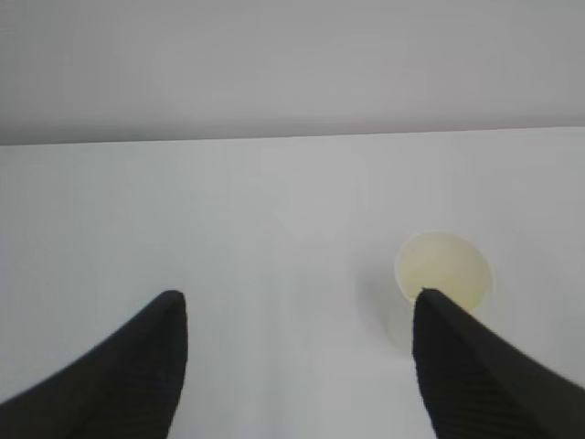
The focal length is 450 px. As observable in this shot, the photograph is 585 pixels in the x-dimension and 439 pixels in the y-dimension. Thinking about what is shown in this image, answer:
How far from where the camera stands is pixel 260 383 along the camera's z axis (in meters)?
0.349

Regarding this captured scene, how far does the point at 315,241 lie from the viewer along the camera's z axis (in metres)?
0.447

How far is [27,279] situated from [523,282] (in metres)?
0.453

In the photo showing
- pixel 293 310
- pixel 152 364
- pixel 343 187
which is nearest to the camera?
pixel 152 364

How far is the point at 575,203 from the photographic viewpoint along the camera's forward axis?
0.487 meters

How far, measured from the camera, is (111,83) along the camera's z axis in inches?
20.17

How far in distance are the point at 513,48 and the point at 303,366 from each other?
40.2cm

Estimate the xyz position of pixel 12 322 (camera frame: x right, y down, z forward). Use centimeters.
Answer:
(-23.7, 10.0, 38.4)

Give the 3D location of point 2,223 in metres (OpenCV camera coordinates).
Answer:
(-0.294, 0.019, 0.459)

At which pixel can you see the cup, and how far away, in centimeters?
(445, 267), 35.4 centimeters

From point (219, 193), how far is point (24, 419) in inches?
17.00

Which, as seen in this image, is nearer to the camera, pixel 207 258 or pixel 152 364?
pixel 152 364

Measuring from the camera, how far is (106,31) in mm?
463

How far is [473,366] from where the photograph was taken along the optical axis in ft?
0.272

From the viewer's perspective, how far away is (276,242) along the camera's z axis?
0.445 meters

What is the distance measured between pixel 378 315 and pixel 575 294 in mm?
181

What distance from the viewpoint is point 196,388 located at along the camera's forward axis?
0.347 m

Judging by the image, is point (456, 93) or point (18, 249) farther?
point (456, 93)
